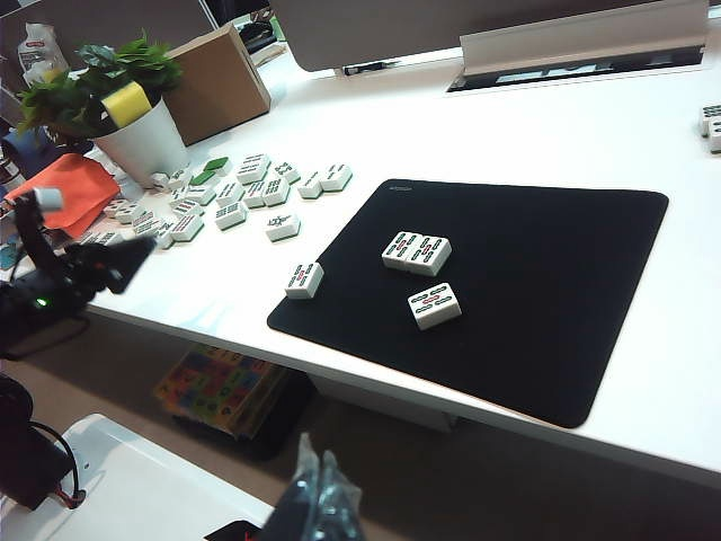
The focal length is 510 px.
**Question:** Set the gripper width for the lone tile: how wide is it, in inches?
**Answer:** 1.4 inches wide.

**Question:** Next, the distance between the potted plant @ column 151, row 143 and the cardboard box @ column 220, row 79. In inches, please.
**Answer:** About 8.1 inches.

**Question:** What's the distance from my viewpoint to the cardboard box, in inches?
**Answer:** 42.7 inches.

